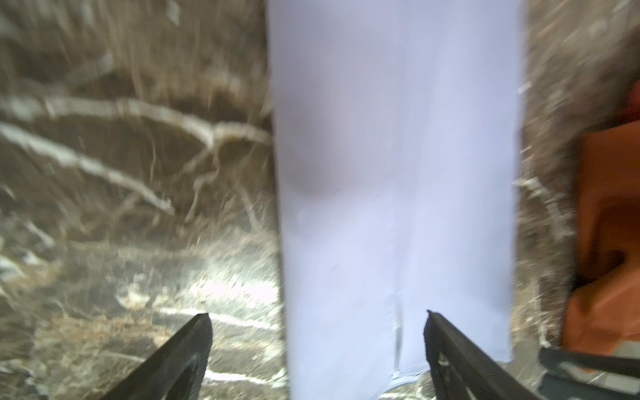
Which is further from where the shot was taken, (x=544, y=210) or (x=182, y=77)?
(x=544, y=210)

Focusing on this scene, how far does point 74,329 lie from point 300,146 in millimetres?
164

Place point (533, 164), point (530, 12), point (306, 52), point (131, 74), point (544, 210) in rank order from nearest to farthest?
point (131, 74) → point (306, 52) → point (530, 12) → point (533, 164) → point (544, 210)

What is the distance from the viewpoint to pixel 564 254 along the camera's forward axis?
0.295m

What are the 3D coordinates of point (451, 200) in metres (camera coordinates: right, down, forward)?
(0.123, 0.001, 0.206)

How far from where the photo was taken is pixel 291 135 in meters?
0.146

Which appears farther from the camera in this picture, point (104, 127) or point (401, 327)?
point (401, 327)

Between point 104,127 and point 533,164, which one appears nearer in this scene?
point 104,127

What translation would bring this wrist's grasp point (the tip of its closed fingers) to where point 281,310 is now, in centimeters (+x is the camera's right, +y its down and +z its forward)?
(-2.7, 2.8, 7.3)

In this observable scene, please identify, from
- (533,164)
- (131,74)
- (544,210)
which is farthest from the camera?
(544,210)

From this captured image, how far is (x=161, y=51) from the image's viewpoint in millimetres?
116

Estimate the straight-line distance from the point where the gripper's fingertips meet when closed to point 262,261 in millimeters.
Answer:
73

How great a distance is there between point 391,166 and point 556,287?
0.326m

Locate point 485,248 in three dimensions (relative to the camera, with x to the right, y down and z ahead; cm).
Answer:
(17.8, 4.9, 23.6)

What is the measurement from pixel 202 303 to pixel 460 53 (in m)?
0.260

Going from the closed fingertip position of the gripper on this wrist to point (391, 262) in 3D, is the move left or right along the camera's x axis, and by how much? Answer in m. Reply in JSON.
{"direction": "right", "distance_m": 0.065}

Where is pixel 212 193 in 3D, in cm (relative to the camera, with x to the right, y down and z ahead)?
(-6.4, -0.3, 13.7)

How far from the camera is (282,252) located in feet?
0.524

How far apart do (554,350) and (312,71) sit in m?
0.300

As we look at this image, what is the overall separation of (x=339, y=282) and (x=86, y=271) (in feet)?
0.519

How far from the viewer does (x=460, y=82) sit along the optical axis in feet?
0.603

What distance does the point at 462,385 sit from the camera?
7.3 cm

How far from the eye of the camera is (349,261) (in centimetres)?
18.1

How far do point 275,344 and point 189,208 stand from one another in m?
0.116

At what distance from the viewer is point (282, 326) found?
17.1 cm

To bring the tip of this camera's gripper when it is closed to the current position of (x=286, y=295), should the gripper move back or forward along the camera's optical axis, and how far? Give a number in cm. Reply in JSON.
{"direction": "forward", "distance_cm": 7.2}

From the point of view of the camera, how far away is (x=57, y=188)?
0.368 feet
